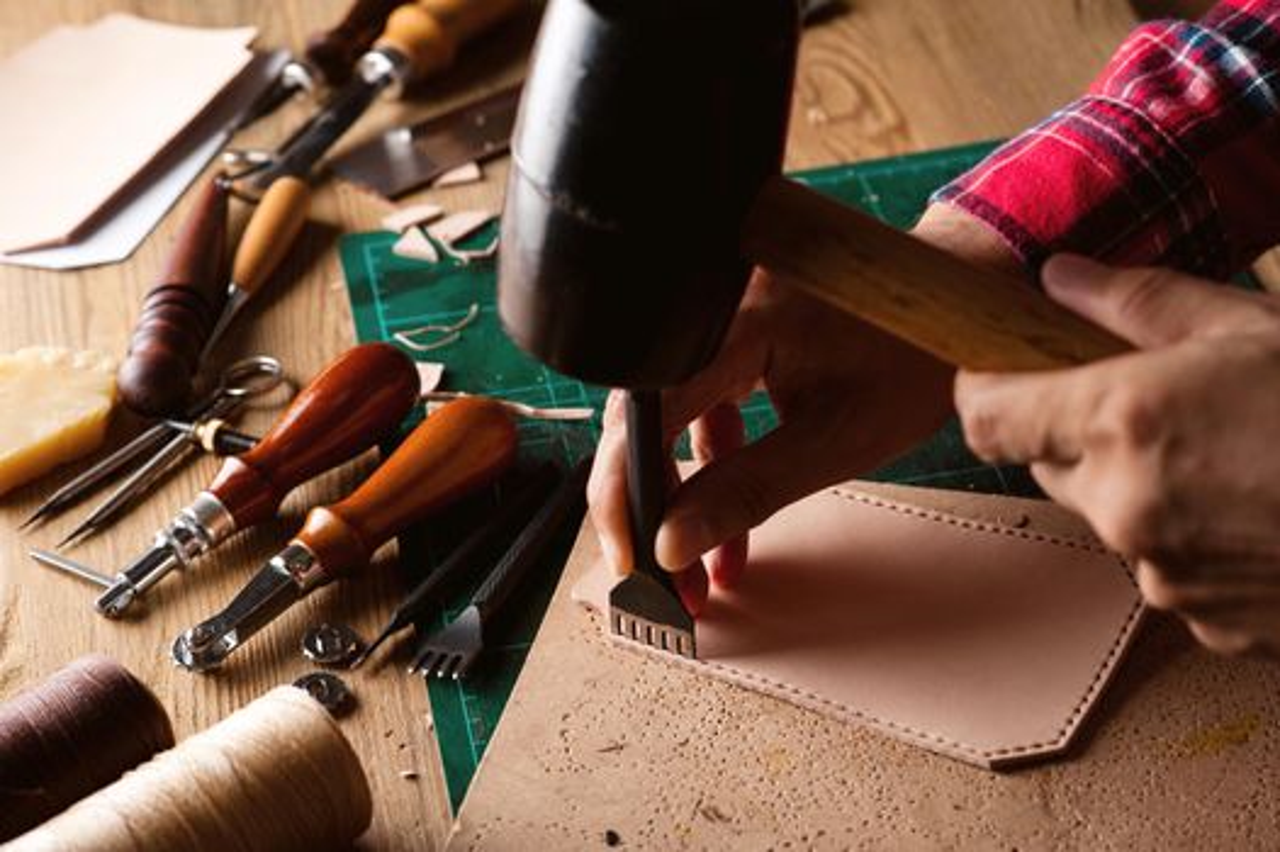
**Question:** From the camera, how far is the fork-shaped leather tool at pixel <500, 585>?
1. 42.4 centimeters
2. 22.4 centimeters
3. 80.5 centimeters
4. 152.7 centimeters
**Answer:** 3

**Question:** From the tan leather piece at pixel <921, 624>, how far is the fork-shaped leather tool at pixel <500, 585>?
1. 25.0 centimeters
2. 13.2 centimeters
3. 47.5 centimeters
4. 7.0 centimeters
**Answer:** 2

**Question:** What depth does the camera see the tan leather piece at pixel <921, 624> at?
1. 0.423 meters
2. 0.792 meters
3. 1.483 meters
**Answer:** 2

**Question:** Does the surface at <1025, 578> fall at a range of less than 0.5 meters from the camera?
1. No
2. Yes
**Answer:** 1

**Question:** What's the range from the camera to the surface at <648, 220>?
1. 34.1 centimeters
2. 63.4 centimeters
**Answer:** 2

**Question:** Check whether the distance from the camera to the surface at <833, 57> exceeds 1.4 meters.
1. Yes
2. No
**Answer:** 2

